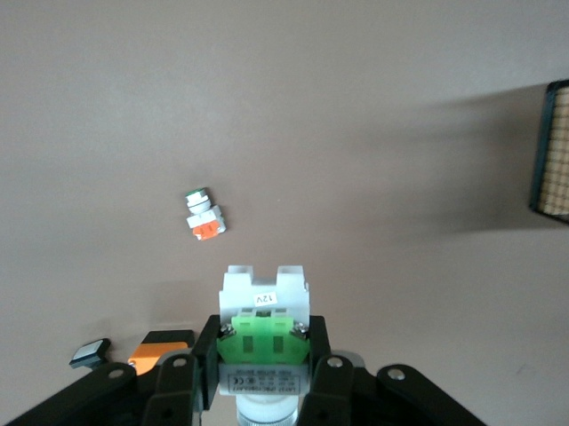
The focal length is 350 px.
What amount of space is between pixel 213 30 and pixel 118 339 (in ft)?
1.504

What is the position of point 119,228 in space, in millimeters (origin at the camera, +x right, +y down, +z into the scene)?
(-232, 16, 475)

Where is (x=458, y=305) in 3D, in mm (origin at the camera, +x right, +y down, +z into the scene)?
(242, 126, 484)

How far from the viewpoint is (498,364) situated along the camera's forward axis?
0.506 m

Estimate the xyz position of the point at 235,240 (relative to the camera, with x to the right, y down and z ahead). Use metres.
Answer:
(-0.071, 0.032, 0.472)

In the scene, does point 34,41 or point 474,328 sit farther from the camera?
point 474,328

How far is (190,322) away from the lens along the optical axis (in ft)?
1.672

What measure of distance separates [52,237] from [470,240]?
1.894 ft

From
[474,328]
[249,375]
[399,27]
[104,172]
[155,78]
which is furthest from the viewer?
[474,328]

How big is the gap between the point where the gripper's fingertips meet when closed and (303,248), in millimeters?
310

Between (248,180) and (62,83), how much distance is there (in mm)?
261

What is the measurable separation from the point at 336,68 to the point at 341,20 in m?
0.052

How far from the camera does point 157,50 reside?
16.26 inches

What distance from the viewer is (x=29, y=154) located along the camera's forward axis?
1.486ft

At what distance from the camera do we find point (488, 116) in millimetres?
416

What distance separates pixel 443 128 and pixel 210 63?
29.5 centimetres

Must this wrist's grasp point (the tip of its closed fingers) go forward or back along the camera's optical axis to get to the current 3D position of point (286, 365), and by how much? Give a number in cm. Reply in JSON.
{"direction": "back", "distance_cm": 2.7}

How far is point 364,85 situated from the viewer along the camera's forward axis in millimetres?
413

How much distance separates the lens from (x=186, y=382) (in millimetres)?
105

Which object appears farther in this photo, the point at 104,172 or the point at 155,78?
the point at 104,172

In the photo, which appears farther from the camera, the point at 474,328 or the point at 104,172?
the point at 474,328

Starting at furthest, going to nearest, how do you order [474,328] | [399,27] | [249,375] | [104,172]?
[474,328] → [104,172] → [399,27] → [249,375]

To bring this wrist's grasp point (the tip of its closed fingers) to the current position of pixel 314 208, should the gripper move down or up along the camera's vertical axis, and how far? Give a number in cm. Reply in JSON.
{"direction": "up", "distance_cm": 7.4}

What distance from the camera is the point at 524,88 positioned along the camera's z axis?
0.406 meters

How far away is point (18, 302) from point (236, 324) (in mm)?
543

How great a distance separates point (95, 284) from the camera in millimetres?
500

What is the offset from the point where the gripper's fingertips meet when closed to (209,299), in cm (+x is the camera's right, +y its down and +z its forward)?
(-10.3, 5.8, 33.4)
